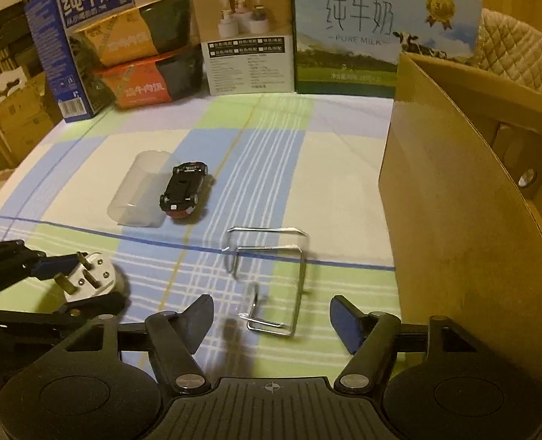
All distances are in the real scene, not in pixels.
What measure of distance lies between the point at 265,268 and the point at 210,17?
34.1 cm

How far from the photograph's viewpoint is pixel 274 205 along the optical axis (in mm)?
243

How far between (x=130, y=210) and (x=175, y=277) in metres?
0.096

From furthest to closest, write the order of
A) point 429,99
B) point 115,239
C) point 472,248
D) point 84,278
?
1. point 115,239
2. point 84,278
3. point 429,99
4. point 472,248

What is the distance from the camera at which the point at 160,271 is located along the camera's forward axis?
0.207 metres

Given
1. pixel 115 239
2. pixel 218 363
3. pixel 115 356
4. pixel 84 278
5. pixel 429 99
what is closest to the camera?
pixel 115 356

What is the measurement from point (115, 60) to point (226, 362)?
43.5 centimetres

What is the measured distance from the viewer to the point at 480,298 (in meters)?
0.076

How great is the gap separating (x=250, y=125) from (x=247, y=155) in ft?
0.200

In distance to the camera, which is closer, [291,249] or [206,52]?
[291,249]

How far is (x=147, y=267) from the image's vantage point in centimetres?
21.0

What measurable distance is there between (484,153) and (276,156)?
227 mm

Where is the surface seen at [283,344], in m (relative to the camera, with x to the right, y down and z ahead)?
(0.008, 0.078, 0.165)

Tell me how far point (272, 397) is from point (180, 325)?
51 mm

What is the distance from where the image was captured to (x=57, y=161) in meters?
0.342

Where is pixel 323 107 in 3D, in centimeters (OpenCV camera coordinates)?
(7.0, -15.3, 35.5)

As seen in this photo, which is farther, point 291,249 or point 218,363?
point 291,249

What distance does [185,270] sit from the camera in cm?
20.7

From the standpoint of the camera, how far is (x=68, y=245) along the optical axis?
230 mm

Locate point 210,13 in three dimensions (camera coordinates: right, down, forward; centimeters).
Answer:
(-8.2, -28.3, 30.2)

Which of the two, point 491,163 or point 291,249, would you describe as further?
point 291,249

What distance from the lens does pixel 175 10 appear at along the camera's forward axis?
0.969 ft

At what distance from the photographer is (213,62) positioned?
1.183 feet
